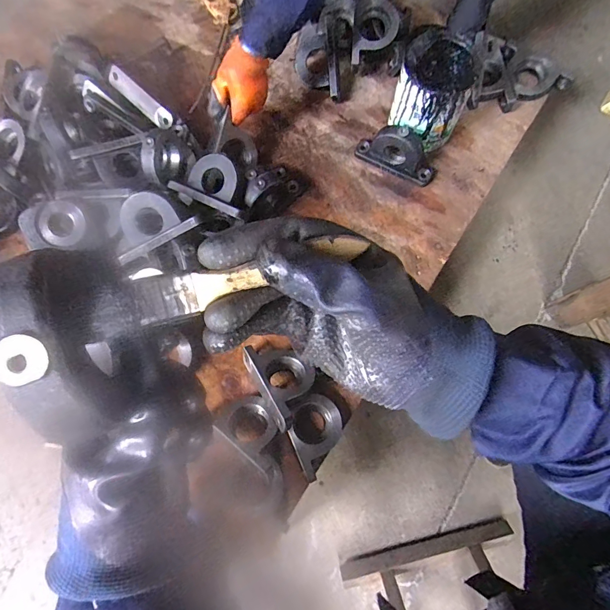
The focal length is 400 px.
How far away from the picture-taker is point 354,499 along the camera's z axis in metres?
0.733

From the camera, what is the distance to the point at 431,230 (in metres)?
0.737

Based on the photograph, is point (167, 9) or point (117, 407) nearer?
point (117, 407)

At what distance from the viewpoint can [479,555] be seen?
66.6 cm

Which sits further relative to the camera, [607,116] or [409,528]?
[607,116]

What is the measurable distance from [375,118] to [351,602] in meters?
0.892

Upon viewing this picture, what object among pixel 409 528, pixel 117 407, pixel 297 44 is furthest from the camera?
pixel 297 44

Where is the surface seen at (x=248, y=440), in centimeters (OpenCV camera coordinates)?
(-8.7, 20.9, 61.7)

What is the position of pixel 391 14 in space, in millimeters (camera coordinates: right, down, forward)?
(165, -553, 758)

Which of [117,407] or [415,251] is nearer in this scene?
[117,407]

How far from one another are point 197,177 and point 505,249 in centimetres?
63.6

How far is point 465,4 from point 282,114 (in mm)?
379

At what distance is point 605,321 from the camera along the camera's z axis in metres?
0.728

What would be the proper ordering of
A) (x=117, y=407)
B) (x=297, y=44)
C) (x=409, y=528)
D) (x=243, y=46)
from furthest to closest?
1. (x=297, y=44)
2. (x=409, y=528)
3. (x=243, y=46)
4. (x=117, y=407)

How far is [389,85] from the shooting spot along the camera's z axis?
813mm

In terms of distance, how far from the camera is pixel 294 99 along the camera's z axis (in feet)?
2.677

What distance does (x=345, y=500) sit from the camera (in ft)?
2.404

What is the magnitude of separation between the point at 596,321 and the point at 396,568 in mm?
575

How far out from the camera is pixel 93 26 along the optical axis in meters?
0.878

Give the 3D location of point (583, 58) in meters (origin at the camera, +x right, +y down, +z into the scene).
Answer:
(0.667, -0.590, 0.956)

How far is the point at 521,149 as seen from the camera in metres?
0.873

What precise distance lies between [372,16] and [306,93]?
0.179 m

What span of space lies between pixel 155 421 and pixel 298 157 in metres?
0.674
